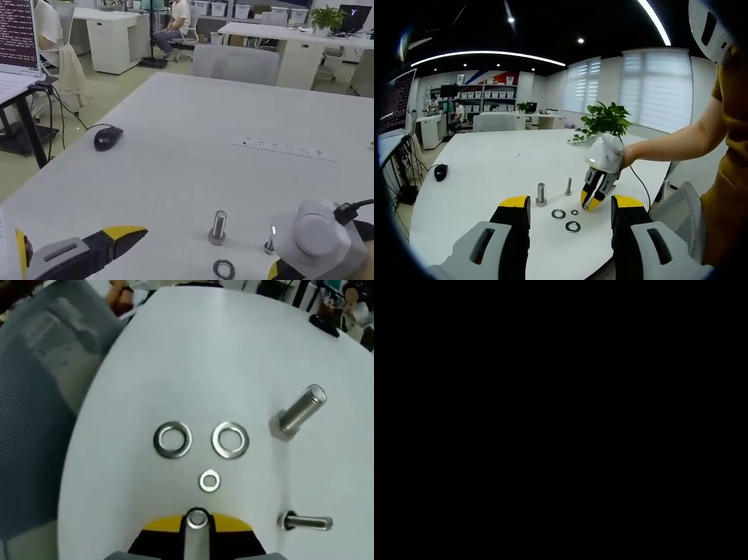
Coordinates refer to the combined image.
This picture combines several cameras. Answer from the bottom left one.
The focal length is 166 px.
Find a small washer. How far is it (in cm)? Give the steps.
Pixel: (209, 480)
Endpoints: (209, 469), (209, 492)
Apparent span = 492 - 469 = 23 px
True span ≈ 2.0 cm
Distance = focal length · true span / apparent span = 166 · 2.0 / 23 = 14.4 cm
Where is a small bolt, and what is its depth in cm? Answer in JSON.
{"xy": [305, 523], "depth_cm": 9.3}
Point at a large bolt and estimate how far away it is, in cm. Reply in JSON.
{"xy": [297, 412], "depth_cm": 11.7}
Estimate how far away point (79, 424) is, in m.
0.159
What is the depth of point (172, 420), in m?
0.159
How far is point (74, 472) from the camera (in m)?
0.140
